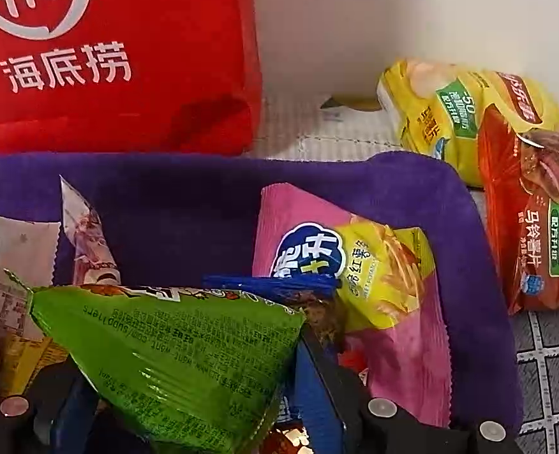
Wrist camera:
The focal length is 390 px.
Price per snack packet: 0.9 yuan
(1) Guess how far the purple tray near 472,306 is from the lens. (in cm) Answer in JSON.
Solution: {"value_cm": 16.5}
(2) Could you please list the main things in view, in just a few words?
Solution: Snack packets, purple container, red bag, gripper
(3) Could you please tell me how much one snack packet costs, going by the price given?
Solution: One snack packet costs 0.9 yuan.
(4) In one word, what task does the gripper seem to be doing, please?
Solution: Sorting
(5) Please compute the straight-line distance between the purple tray near 472,306 and the green triangular snack pack near 171,352. (in cm) Answer in JSON.
Solution: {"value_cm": 14.1}
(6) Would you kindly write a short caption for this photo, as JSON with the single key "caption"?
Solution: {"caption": "A gripper at a purple container of colourful snack packets"}
